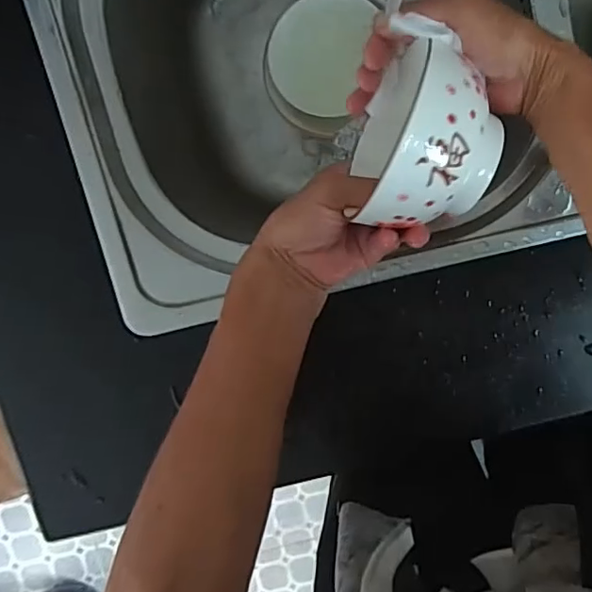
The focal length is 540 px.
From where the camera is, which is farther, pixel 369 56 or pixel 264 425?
pixel 264 425

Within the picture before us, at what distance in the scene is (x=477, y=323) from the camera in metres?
0.447

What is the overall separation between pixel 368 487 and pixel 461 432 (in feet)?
0.315

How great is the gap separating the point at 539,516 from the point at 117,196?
16.25 inches

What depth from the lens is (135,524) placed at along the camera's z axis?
359 mm

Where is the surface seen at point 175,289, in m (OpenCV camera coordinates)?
(-0.093, -0.011, 0.505)

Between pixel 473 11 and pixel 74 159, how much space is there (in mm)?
317

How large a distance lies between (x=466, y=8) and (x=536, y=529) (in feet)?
1.223

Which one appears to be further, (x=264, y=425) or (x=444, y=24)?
(x=264, y=425)

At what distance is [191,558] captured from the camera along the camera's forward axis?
13.57 inches

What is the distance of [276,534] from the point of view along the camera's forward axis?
1471 millimetres

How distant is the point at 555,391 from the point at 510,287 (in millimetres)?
105

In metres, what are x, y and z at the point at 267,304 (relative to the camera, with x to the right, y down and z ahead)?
(-0.013, 0.002, 0.380)

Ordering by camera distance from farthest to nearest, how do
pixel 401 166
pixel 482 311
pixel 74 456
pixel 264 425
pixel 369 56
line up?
1. pixel 74 456
2. pixel 482 311
3. pixel 264 425
4. pixel 369 56
5. pixel 401 166

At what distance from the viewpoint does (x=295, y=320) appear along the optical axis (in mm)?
384

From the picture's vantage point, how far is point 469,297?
0.439 m

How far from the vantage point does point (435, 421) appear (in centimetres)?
48.3

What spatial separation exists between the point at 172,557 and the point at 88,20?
37.6 centimetres

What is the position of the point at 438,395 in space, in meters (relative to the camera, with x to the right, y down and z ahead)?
(0.129, 0.084, 0.474)

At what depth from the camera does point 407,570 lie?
42.3cm

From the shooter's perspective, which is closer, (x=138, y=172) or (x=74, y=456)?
(x=138, y=172)

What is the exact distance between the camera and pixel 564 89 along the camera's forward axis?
0.295 metres

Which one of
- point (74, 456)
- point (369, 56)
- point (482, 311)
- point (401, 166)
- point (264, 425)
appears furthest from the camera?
point (74, 456)
